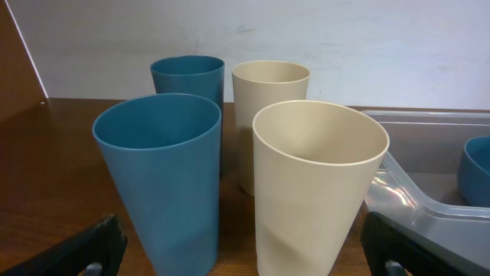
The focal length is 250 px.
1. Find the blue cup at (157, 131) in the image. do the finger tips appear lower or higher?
The finger tips are lower in the image.
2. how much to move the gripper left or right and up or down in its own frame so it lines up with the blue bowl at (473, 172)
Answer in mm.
Move 275 millimetres to the right and 95 millimetres down.
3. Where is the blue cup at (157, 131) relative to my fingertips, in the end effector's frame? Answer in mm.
Measured from the fingertips in the gripper's own frame, the blue cup at (157, 131) lies 81 millimetres to the left, 23 millimetres down and 138 millimetres forward.
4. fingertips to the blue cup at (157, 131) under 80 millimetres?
No.
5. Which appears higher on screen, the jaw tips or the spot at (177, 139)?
In the photo, the spot at (177, 139) appears higher than the jaw tips.
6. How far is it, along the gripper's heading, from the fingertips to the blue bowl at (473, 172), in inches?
The blue bowl at (473, 172): 7 inches.
